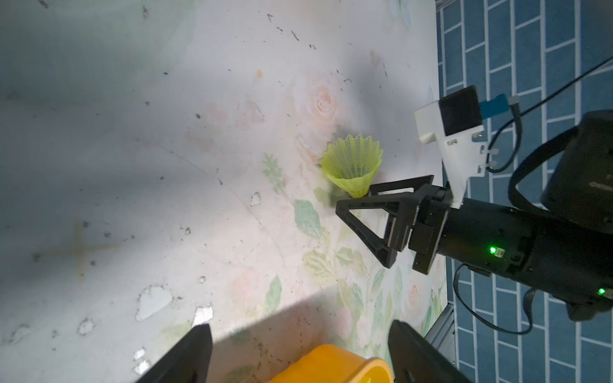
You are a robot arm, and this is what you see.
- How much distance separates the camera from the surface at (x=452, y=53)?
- The surface at (x=452, y=53) appears at a camera distance of 51.8 cm.
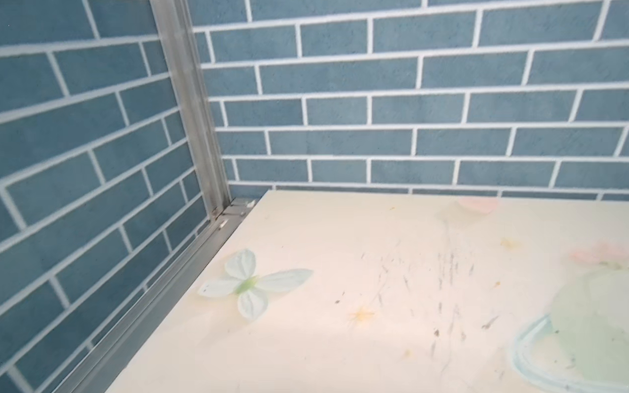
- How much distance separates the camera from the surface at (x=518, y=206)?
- The surface at (x=518, y=206) appears at a camera distance of 42.5 cm.
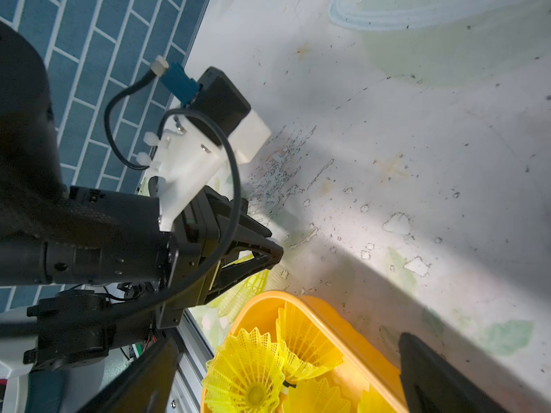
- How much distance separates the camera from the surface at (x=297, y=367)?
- The surface at (x=297, y=367) appears at a camera distance of 17.7 cm.
